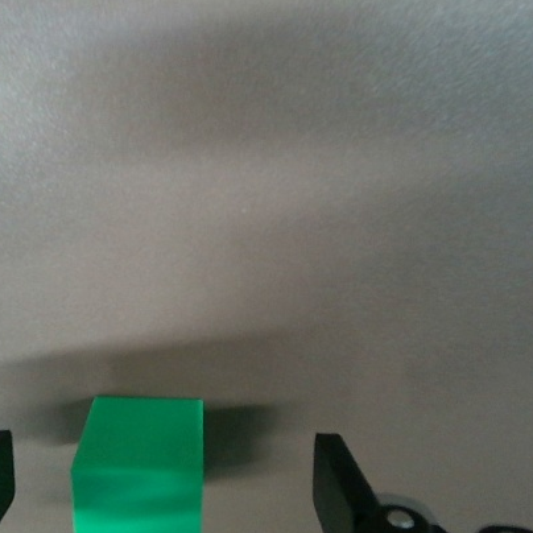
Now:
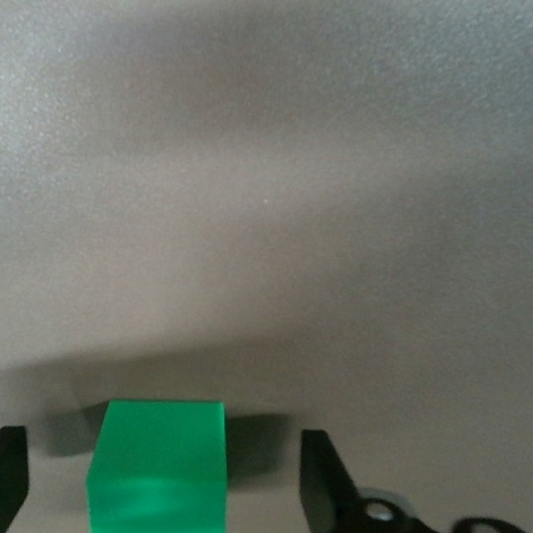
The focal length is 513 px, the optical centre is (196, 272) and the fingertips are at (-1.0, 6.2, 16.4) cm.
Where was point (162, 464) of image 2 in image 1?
[143, 456]
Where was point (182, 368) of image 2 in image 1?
[164, 366]
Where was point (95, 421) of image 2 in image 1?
[81, 416]
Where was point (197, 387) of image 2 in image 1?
[177, 384]
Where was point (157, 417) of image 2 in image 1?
[140, 412]
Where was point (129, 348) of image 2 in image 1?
[114, 347]
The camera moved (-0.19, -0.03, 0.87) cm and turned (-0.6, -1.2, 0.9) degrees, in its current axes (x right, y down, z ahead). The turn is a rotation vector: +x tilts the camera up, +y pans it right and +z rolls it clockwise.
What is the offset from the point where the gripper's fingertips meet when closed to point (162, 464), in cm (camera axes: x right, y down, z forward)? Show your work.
In image 1: (143, 456)
Lens distortion: small
Without the rotation = (143, 456) rotated by (0.6, 1.2, -0.9) degrees = (157, 450)
Shift in y = 450 - 464 = -14 px
Pixels from centre = 450 - 272 = 178 px
Depth = (focal length × move down - pixels from centre × move ahead) / shift = (513 × (-0.03) - 178 × 0.87) / (-14) = (-15.39 - 154.86) / (-14) = -170.25 / (-14) = 12.2 cm
Right of the camera = (x - centre x) × depth / focal length = (162 - 196) × 12.2 / 513 = -0.8 cm
Down from the camera = (y - centre y) × depth / focal length = (464 - 272) × 12.2 / 513 = 4.6 cm
Offset = (right, down, depth) - fingertips = (-0.8, 4.6, 12.2) - (-1.0, 6.2, 16.4) = (0.2, -1.6, -4.2) cm
Between the fingers? no
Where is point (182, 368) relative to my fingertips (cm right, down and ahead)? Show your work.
In image 1: (164, 366)
Lens distortion: small
Without the rotation = (164, 366) rotated by (0.6, 1.2, -0.9) degrees = (176, 361)
Shift in y = 361 - 368 = -7 px, too small to triangulate
Depth ≈ 14.5 cm
Right of the camera = (x - centre x) × depth / focal length = (182 - 196) × 14.5 / 513 = -0.4 cm
Down from the camera = (y - centre y) × depth / focal length = (368 - 272) × 14.5 / 513 = 2.7 cm
Offset = (right, down, depth) - fingertips = (-0.4, 2.7, 14.5) - (-1.0, 6.2, 16.4) = (0.6, -3.5, -1.9) cm
Between the fingers? no
